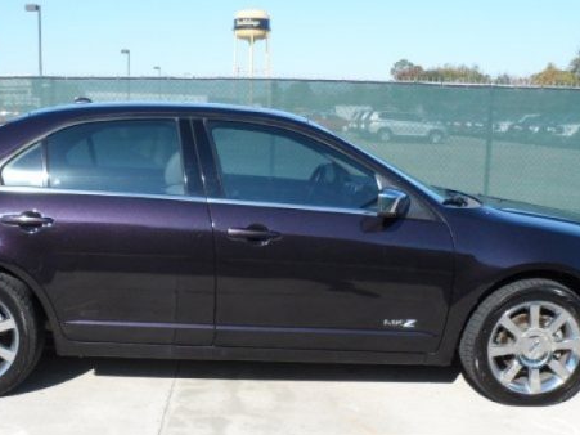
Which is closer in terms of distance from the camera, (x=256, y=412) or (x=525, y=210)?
(x=256, y=412)

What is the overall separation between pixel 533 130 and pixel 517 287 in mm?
6530

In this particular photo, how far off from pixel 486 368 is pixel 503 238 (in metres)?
0.76

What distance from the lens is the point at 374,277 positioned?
4.39m

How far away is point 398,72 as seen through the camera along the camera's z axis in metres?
65.8

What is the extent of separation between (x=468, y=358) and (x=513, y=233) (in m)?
0.77

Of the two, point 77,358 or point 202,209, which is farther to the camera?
point 77,358

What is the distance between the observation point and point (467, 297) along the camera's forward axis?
4.50 metres

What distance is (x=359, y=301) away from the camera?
4407 mm

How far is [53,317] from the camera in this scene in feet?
14.0

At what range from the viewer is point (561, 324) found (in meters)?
4.59

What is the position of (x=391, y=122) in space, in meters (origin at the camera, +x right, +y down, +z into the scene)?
(1.33, -1.24, 10.47)

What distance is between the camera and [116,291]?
14.0 ft

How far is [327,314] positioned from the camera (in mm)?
4398

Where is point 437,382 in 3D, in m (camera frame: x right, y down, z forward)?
(0.94, 1.05, 4.92)

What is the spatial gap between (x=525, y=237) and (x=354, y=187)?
1015 mm

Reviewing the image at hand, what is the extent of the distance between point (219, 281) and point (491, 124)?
23.5 feet

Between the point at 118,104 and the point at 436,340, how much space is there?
2322 millimetres

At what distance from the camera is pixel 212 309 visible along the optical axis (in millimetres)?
4326

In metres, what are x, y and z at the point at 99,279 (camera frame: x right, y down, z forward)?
(-1.08, 0.35, 4.24)

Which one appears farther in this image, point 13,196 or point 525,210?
point 525,210
